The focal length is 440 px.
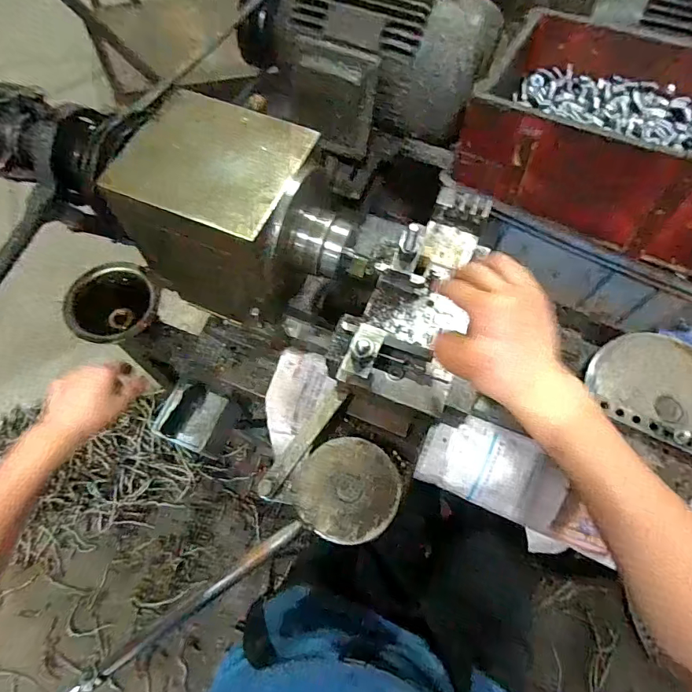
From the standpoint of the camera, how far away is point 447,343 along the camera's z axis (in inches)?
13.55

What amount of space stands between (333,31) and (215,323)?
0.437 m

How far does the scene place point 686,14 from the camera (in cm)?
70.4

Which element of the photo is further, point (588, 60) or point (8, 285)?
point (8, 285)

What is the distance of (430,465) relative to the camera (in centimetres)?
60.4

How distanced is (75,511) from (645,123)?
150.3 centimetres

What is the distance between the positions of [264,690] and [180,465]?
3.353 feet

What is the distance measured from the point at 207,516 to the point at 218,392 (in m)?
0.729

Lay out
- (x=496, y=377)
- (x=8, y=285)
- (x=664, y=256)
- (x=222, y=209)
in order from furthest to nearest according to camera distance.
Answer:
(x=8, y=285) → (x=664, y=256) → (x=222, y=209) → (x=496, y=377)

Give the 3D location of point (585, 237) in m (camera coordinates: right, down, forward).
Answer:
(0.332, -0.151, 0.615)

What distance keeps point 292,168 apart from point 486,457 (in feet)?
1.420

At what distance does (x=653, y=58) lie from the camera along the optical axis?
2.056 feet

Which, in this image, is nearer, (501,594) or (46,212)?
(46,212)

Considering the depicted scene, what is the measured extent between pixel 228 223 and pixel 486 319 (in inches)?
9.89

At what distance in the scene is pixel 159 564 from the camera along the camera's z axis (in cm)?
118.7

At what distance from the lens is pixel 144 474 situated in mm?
1253

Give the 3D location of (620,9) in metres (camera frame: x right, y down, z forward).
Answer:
(0.447, -0.549, 0.723)

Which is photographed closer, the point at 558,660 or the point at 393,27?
the point at 393,27

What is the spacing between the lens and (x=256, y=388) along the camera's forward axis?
67.8cm

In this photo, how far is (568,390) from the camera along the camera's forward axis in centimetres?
31.5

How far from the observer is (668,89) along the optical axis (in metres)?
0.626

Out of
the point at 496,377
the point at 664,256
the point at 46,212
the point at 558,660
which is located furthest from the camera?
the point at 558,660

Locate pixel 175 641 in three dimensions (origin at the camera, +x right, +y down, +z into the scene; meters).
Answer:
(-0.431, 0.748, 1.123)
